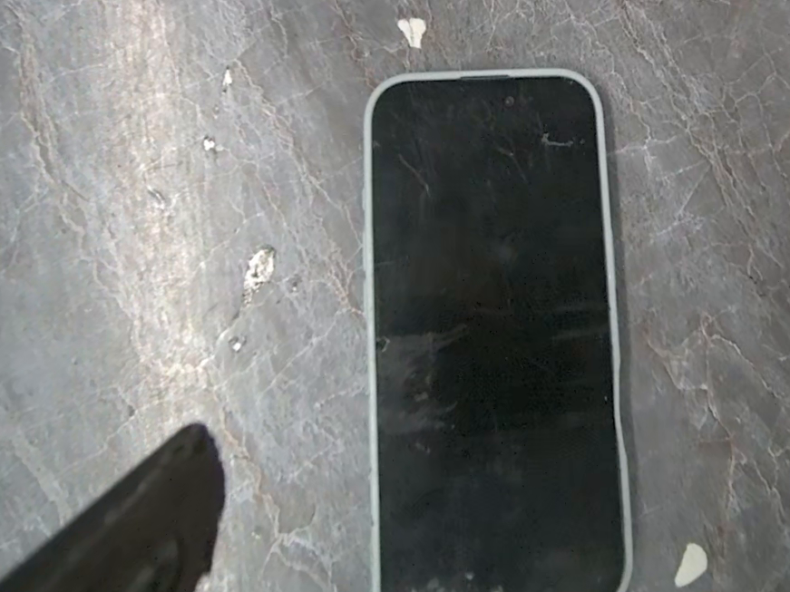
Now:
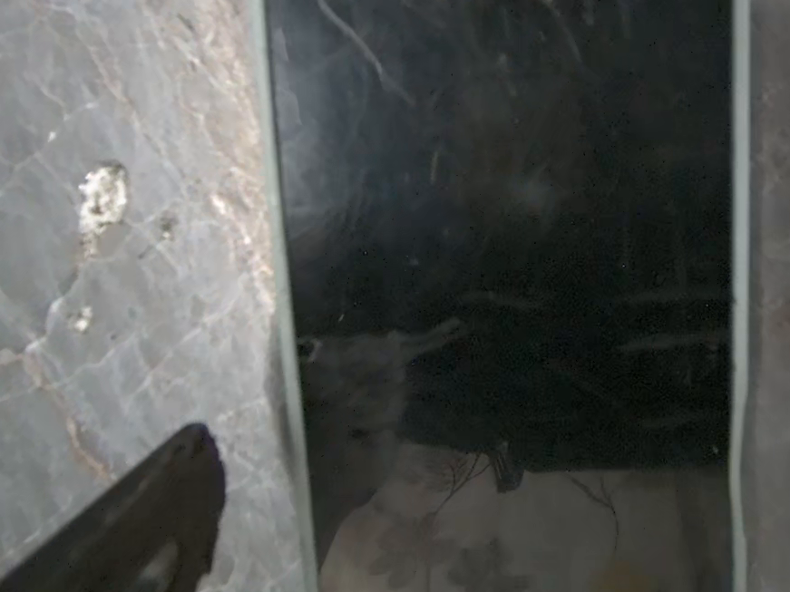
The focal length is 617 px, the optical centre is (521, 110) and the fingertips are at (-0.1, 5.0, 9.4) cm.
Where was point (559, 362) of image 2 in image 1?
[519, 347]
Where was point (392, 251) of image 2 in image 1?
[431, 285]
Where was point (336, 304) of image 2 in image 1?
[399, 317]
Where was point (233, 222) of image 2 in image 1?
[334, 280]
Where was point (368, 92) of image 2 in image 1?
[421, 200]
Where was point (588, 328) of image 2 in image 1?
[534, 327]
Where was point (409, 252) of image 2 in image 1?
[440, 285]
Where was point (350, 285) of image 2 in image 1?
[407, 305]
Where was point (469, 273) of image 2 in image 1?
[471, 297]
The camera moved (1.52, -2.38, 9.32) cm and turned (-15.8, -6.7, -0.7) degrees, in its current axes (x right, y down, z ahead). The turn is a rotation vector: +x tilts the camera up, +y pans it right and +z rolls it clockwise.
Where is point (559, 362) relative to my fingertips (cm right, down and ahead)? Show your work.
Match in image 1: (519, 347)
Lens distortion: small
Without the rotation = (519, 347) rotated by (15.8, 6.7, 0.7) degrees = (588, 167)
Parallax in y = 167 - 362 = -195 px
Pixels from centre = 167 - 110 = 57 px
Depth = (focal length * move down - pixels from centre * move ahead) / parallax = (617 * (-2.38) - 57 * 9.32) / (-195) = (-1468.46 - 531.24) / (-195) = -1999.7 / (-195) = 10.3 cm
Right of the camera ≈ 0.6 cm
Down from the camera ≈ 4.0 cm
From the fingertips = (right, down, depth) - fingertips = (0.6, 4.0, 10.3) - (-0.1, 5.0, 9.4) = (0.7, -1.0, 0.9) cm
Between the fingers? maybe
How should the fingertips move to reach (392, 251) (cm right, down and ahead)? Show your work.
Match in image 1: (431, 285)
Lens distortion: small
Without the rotation = (431, 285) rotated by (15.8, 6.7, 0.7) degrees = (505, 109)
Parallax in y = 109 - 251 = -142 px
Pixels from centre = 109 - 110 = -1 px
Depth = (focal length * move down - pixels from centre * move ahead) / parallax = (617 * (-2.38) - (-1) * 9.32) / (-142) = (-1468.46 - (-9.32)) / (-142) = -1459.14 / (-142) = 10.3 cm
Right of the camera ≈ -2.2 cm
Down from the camera ≈ 2.2 cm
From the fingertips = (right, down, depth) - fingertips = (-2.2, 2.2, 10.3) - (-0.1, 5.0, 9.4) = (-2.1, -2.8, 0.9) cm
Between the fingers? no
